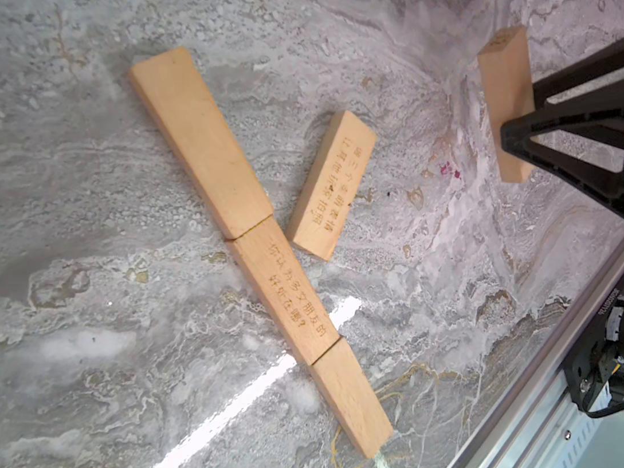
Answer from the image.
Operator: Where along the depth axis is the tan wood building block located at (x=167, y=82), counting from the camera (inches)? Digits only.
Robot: 6.2
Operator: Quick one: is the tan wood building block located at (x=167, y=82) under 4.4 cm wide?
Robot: Yes
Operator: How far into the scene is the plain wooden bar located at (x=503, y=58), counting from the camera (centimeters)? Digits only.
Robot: 19.1
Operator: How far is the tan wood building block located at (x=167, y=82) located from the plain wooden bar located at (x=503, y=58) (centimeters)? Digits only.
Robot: 15.7
